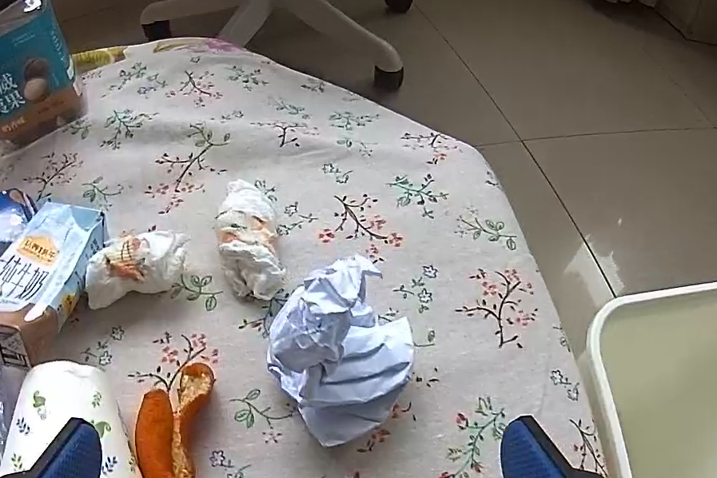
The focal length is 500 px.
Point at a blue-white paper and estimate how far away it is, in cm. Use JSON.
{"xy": [328, 315], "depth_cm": 19.5}
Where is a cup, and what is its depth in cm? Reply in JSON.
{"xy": [61, 391], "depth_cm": 22.1}
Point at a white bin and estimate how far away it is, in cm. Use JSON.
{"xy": [696, 384], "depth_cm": 35.1}
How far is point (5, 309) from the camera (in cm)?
23.5
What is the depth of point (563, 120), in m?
0.776
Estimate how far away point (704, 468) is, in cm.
33.1
